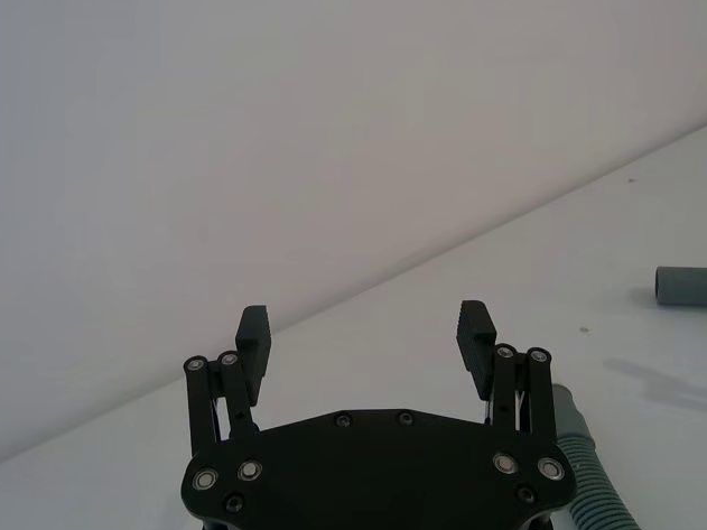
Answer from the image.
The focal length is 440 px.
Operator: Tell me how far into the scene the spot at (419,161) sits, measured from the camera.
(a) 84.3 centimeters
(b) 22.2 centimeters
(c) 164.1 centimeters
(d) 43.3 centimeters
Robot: (d)
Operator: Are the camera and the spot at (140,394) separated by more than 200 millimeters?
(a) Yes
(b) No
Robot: (a)
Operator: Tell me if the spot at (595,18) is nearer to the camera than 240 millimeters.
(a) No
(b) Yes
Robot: (a)
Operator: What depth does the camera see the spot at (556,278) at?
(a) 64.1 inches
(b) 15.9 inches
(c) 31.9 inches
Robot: (b)
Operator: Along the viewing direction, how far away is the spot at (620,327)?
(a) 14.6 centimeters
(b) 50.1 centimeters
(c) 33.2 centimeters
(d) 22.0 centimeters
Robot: (c)
